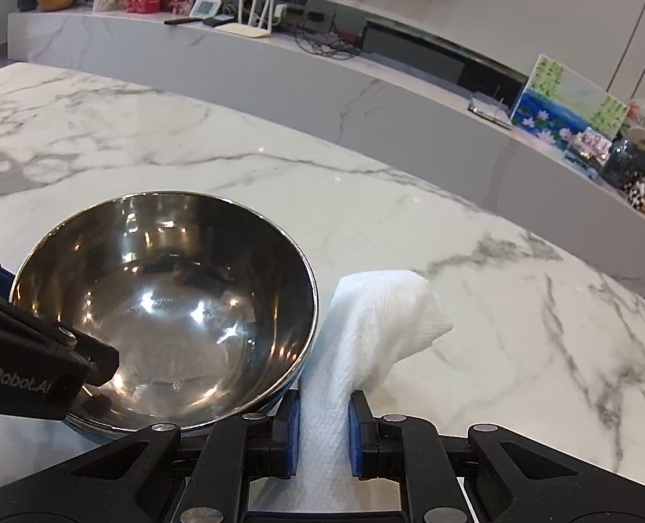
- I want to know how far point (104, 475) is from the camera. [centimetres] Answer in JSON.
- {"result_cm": 6.6}
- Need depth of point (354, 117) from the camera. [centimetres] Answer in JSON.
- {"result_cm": 135.1}
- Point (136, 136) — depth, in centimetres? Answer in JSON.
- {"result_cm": 39.1}
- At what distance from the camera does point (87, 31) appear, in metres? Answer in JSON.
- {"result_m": 1.481}
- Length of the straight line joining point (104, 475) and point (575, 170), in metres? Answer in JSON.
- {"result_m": 1.441}
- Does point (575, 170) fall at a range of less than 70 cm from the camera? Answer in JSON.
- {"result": false}
